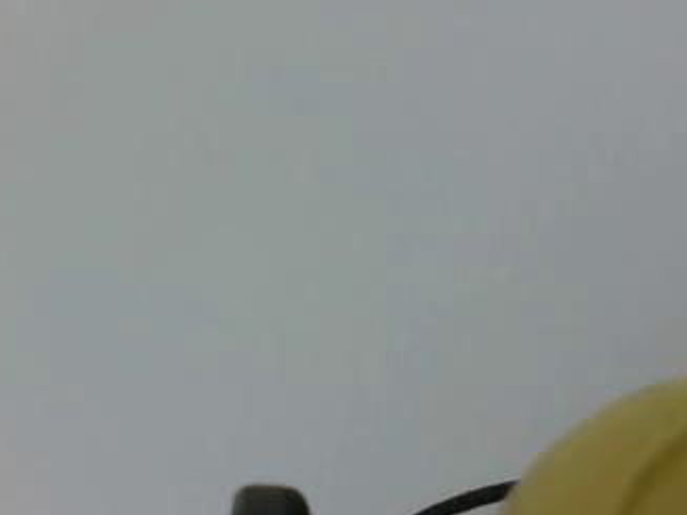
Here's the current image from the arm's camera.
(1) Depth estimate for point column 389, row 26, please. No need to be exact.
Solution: About 603 mm.
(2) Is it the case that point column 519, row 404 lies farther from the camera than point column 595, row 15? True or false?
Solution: True.
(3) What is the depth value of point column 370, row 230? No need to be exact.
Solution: About 676 mm.
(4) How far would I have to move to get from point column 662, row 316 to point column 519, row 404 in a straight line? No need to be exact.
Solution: About 97 mm.
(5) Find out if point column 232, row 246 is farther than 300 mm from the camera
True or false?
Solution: True.
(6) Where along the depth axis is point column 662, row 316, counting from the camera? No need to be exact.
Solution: About 751 mm.
